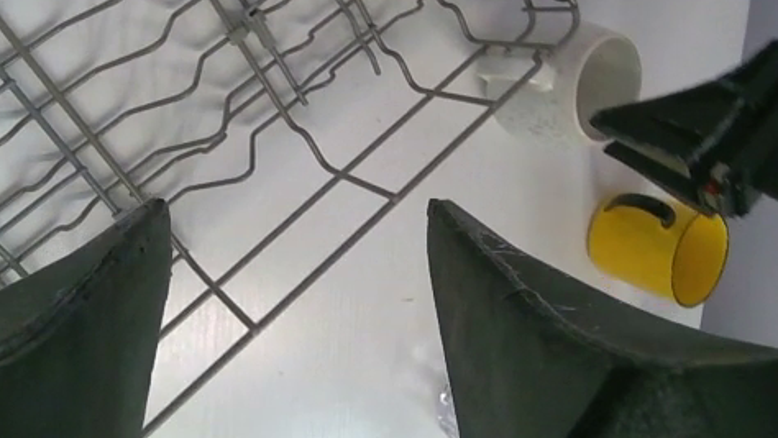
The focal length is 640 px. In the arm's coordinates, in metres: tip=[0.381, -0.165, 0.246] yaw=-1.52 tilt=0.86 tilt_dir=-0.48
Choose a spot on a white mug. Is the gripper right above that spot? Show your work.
White mug: pixel (549, 112)
Going straight down, the gripper lands at: (87, 111)
Error right in the image ≈ 0.290 m
Error up in the image ≈ -0.015 m
Image right, in the arm's axes = (cos(yaw), sin(yaw)) = (cos(-1.52), sin(-1.52)) = (0.051, -0.999)
Image up, in the arm's axes = (-sin(yaw), cos(yaw)) = (0.999, 0.051)
Move = error right * image right + error up * image up = 0.290 * (0.051, -0.999) + (-0.015) * (0.999, 0.051) = (0.000, -0.290) m
Goal = tip + move = (0.381, -0.165) + (0.000, -0.290) = (0.381, -0.455) m
Length of the move = sqrt(0.000^2 + (-0.290)^2) = 0.290 m
Lined up (within 0.02 m)? 0.290 >= 0.02, so no
